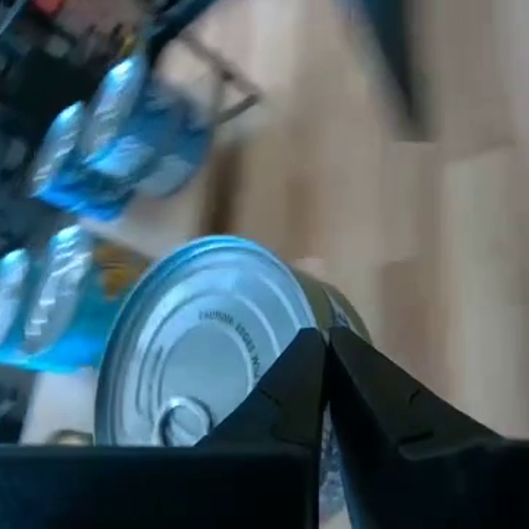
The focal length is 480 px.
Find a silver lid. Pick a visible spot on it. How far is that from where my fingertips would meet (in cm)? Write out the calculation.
Where the fingertips would meet: pixel (328, 352), depth ≈ 11.0 cm
Silver lid: pixel (66, 266), depth ≈ 28.8 cm
Forward = object depth - fingertip depth = 28.8 - 11.0 = 17.8 cm
Right of the fingertips ≈ -14.2 cm
Down from the fingertips ≈ -2.0 cm
Straight-line distance = √(forward² + right² + down²) = √(17.8² + (-14.2)² + (-2.0)²) = 22.9 cm
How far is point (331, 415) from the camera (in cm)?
9.1
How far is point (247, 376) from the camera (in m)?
0.12
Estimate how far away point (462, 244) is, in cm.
23.8
